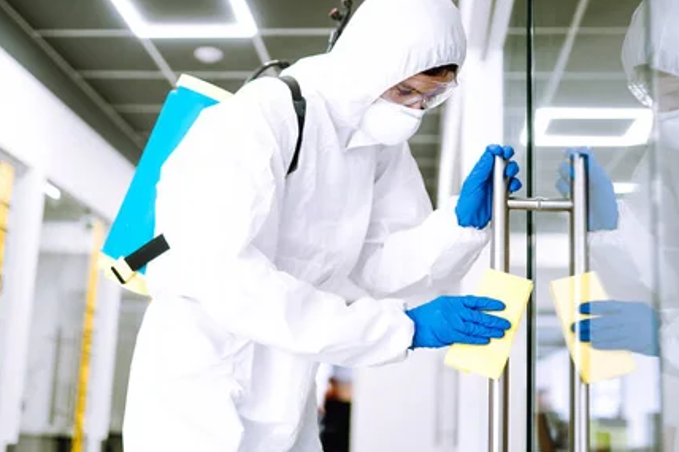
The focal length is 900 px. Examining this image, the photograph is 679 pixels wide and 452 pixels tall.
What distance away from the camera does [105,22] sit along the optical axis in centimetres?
488

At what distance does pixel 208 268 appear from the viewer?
61.6 inches

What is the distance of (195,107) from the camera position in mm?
2116

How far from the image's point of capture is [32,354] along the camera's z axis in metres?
5.32

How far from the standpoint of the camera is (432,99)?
1.86 meters

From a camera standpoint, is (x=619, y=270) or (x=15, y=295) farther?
(x=15, y=295)

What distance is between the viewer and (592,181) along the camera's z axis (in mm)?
1095

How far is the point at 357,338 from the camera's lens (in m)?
1.55

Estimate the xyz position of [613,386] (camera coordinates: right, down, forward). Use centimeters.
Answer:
(29, 17, 97)

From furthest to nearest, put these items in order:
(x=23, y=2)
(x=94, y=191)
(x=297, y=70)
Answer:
(x=94, y=191), (x=23, y=2), (x=297, y=70)

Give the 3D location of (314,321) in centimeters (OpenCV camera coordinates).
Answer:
(-4, 17, 157)

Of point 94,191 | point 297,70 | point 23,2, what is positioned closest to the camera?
point 297,70

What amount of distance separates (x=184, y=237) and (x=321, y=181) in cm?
33

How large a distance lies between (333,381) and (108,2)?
8.23m

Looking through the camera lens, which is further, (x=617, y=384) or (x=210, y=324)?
(x=210, y=324)

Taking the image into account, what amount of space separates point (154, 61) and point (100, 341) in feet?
7.20

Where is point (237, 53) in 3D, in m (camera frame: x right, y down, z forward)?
(-0.60, -1.02, 5.27)

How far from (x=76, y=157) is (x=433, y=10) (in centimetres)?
461

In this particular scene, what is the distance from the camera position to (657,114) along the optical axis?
791 millimetres

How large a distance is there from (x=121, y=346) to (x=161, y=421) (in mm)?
5467

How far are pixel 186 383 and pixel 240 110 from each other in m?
0.53

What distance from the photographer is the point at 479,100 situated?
3.23m

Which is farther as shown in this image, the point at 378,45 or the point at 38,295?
the point at 38,295
